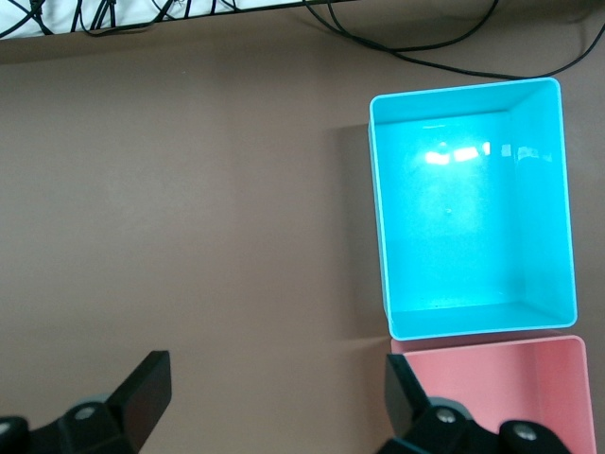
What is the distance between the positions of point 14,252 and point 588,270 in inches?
36.47

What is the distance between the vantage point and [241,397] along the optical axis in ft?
1.941

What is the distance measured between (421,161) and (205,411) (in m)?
0.532

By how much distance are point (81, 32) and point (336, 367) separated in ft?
2.246

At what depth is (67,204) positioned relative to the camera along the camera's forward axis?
603mm

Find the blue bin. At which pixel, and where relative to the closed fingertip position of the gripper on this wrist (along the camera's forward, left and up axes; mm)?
(472, 312), offset (379, -260, -66)

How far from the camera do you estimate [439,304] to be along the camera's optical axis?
1.884ft

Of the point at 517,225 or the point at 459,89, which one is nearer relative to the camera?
the point at 459,89

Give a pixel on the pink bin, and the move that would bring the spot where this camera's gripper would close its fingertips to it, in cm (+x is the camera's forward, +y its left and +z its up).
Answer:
(557, 355), offset (34.7, -36.7, -11.9)

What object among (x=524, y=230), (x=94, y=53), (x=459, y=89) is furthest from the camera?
(x=94, y=53)

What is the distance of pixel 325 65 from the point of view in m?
0.575

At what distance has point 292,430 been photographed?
58.8cm

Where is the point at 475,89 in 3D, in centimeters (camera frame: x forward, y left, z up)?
(47.0, -22.1, 18.0)

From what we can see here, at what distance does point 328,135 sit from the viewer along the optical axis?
0.577 m

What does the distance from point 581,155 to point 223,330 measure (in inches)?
24.53

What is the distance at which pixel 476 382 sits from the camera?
567 mm

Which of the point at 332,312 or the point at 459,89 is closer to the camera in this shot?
the point at 459,89

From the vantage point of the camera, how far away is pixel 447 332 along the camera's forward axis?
0.470m

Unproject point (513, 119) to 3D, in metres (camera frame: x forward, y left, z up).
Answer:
(0.555, -0.320, 0.167)
